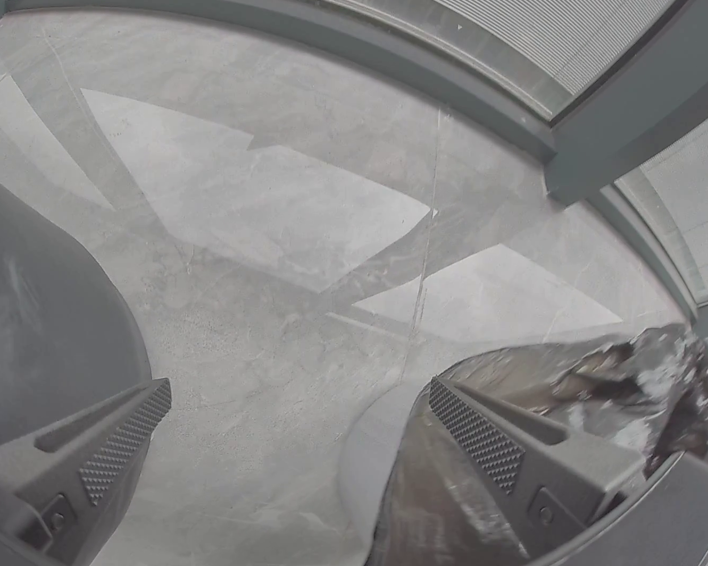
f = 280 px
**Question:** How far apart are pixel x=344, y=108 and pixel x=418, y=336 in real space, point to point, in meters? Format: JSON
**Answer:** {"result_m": 0.317}

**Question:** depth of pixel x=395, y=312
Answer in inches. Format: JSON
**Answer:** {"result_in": 12.2}

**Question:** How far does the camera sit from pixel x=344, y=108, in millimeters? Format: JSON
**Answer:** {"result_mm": 342}

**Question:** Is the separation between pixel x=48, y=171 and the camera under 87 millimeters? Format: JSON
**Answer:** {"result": false}

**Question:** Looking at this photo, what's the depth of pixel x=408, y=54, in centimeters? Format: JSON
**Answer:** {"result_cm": 38.4}

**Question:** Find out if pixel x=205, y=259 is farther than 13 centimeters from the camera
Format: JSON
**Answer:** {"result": true}

